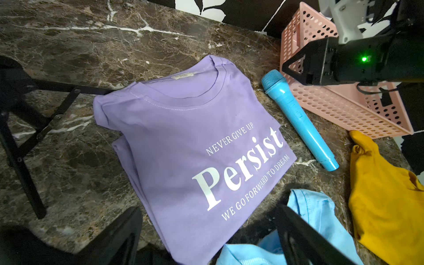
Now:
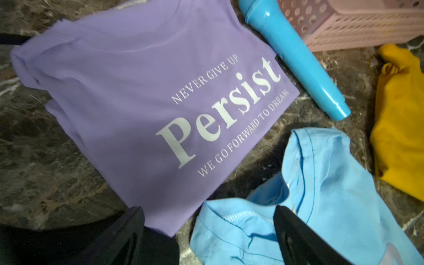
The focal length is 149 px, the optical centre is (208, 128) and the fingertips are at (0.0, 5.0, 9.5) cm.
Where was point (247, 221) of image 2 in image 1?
out of view
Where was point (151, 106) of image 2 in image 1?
[190, 155]
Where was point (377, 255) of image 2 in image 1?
out of view
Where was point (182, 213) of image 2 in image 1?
[207, 253]
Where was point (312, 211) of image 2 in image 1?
out of view
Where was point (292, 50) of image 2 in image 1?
[298, 119]
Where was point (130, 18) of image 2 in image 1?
[181, 86]
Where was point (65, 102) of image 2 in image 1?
[132, 143]
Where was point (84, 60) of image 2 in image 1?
[148, 112]
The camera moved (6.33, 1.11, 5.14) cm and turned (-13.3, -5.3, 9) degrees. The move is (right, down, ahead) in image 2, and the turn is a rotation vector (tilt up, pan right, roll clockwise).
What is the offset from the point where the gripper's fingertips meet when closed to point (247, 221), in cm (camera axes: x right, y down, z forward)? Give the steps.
Same point in image 1: out of view, so can't triangulate
Depth by eye ≈ 16.5 cm
Right of the camera ≈ 4.3 cm
Down from the camera ≈ 9.6 cm
From the fingertips = (right, down, depth) - fingertips = (4.3, 9.6, 16.5) - (0.0, 5.0, 9.5) = (4.3, 4.6, 7.0) cm
Would the fingertips close on that exact spot? no
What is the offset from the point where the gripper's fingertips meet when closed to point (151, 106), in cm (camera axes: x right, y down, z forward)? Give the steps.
Same point in image 1: (190, 155)
Lens distortion: small
With the camera's turn undone = (190, 155) rotated by (13.3, 5.3, -9) degrees = (206, 122)
Parallax in x = 206 - 151 = 55 px
Pixels from centre = 206 - 208 = -2 px
Depth = (focal length * move right - pixels from centre * move ahead) / parallax = (149 * 6.33 - (-2) * 5.14) / 55 = (943.17 - (-10.28)) / 55 = 953.45 / 55 = 17.3 cm
Right of the camera ≈ -6.6 cm
Down from the camera ≈ -2.4 cm
From the fingertips = (right, down, depth) - fingertips = (-6.6, -2.4, 17.3) - (0.0, 5.0, 9.5) = (-6.6, -7.4, 7.8) cm
Would the fingertips close on that exact spot? no
